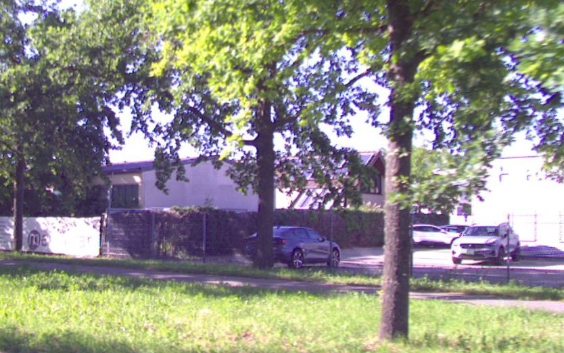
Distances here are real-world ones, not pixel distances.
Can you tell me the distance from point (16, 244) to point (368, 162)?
18.2 m

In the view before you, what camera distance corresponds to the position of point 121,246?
27.4 metres

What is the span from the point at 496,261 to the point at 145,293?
23.2 metres

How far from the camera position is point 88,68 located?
770 inches

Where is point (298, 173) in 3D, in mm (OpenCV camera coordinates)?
(423, -90, 20779)

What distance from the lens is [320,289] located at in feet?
45.3

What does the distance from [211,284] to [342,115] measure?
7021mm

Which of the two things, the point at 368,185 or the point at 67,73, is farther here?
the point at 368,185

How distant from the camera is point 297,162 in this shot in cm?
2070

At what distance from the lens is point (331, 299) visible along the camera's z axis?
457 inches

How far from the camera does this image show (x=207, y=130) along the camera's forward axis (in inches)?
774

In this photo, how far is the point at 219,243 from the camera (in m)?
32.0

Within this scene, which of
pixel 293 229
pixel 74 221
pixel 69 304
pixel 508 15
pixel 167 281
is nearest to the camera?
pixel 508 15

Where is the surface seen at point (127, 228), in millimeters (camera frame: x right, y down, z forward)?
(-6657, 2178, 28606)

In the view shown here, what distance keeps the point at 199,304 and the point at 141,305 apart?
1.01 m

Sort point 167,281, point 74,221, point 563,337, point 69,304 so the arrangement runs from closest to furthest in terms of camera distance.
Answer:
point 563,337, point 69,304, point 167,281, point 74,221

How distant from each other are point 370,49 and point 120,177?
25737 millimetres

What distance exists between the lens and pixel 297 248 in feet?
73.0

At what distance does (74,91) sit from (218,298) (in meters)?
11.3

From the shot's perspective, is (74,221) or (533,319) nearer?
(533,319)

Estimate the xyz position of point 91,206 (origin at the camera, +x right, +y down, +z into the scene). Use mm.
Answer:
(-9955, 1540, 34454)

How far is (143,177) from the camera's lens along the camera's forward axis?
109 feet

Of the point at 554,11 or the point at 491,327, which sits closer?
the point at 554,11
